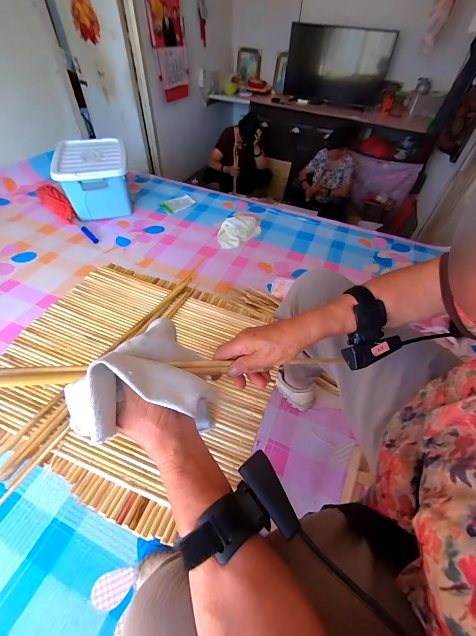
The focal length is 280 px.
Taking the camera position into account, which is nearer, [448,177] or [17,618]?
[17,618]

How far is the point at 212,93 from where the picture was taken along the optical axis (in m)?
2.175

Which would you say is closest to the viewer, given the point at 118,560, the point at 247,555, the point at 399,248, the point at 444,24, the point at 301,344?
the point at 247,555

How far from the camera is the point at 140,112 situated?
189.9cm

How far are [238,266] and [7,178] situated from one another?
125.6cm

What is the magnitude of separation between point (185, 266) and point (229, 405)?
769 mm

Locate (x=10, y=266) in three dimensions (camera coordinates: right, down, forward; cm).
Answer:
(-86.1, -20.0, 107.1)

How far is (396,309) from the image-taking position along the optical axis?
0.330 m

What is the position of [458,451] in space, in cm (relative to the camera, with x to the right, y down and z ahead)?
(19.7, 11.7, 25.0)

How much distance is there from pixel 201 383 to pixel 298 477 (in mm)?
495

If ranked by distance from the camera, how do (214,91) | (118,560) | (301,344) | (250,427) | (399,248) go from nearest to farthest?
(301,344) < (250,427) < (118,560) < (399,248) < (214,91)

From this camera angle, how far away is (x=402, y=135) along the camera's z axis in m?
1.854

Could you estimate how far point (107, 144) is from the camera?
1.244 metres

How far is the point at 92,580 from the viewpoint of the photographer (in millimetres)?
569

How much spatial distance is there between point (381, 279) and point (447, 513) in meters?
0.234

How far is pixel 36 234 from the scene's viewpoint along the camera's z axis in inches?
46.89

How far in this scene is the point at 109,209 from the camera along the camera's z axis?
1.240m

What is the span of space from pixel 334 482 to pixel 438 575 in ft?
1.692

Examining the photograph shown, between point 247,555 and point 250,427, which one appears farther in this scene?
point 250,427

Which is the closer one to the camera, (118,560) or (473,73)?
(118,560)

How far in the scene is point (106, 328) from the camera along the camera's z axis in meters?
0.597

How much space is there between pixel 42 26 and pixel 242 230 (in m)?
1.284

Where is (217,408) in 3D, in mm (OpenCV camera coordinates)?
(-35, 155, 503)
